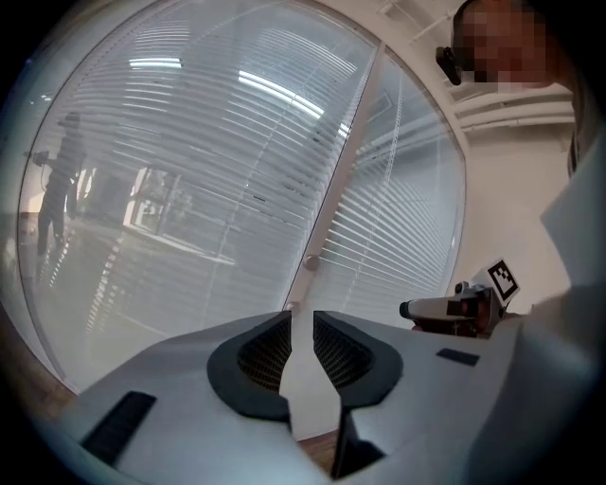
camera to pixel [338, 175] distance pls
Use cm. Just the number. 29.5
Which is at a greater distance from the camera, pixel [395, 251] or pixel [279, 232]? pixel [395, 251]
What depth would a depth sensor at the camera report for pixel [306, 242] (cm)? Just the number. 28.0
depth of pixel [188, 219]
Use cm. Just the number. 20.8
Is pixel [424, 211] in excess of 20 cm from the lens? yes
